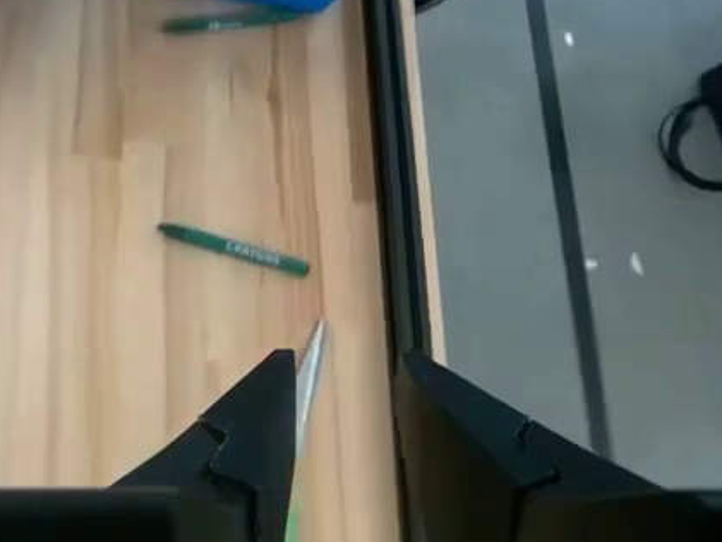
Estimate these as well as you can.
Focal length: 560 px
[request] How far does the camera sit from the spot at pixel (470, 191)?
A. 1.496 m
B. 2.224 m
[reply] A
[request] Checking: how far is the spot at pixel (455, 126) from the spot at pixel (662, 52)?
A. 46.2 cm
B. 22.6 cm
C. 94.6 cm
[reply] C
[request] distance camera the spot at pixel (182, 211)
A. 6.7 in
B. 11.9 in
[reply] B
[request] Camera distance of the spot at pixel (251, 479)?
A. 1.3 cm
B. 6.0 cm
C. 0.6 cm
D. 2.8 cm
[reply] B
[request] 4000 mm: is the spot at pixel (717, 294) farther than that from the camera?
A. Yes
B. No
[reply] B
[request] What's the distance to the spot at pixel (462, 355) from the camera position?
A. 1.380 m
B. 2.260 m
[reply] A
